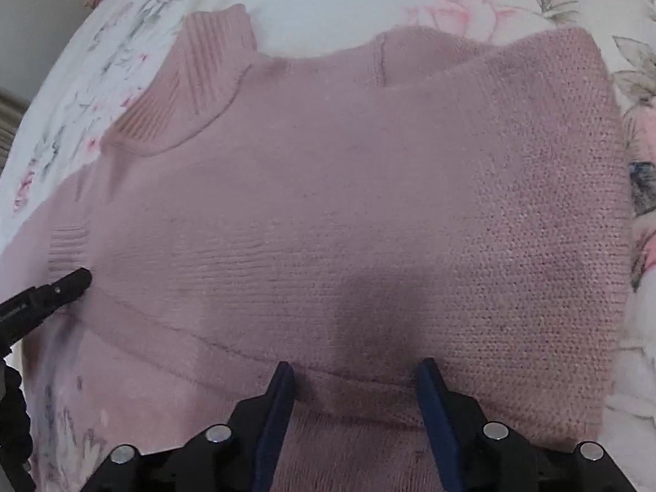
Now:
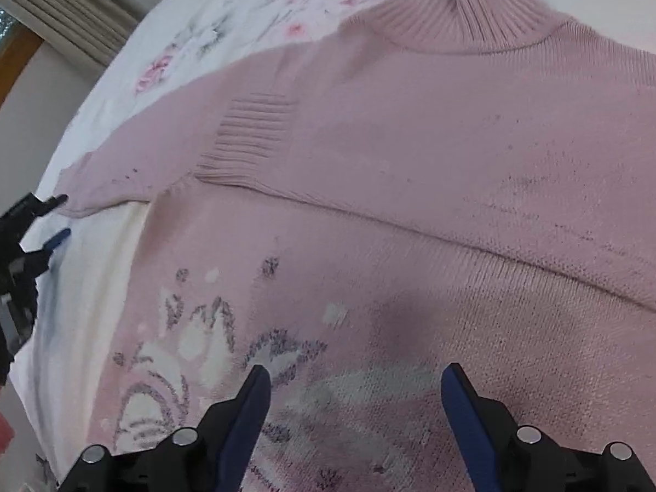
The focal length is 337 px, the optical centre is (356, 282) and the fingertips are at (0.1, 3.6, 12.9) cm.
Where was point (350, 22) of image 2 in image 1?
[105, 143]
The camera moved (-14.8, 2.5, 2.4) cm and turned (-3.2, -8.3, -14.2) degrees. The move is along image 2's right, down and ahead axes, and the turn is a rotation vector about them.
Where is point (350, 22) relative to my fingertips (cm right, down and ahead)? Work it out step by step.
Same point in image 1: (105, 143)
Lens distortion: too large to triangulate
Depth ≈ 21.3 cm
Right of the camera ≈ -0.5 cm
Down from the camera ≈ -21.0 cm
Offset = (right, down, depth) − fingertips = (-0.5, -21.0, 21.3) − (0.1, 3.6, 12.9) = (-0.6, -24.6, 8.4) cm
Between the fingers? no
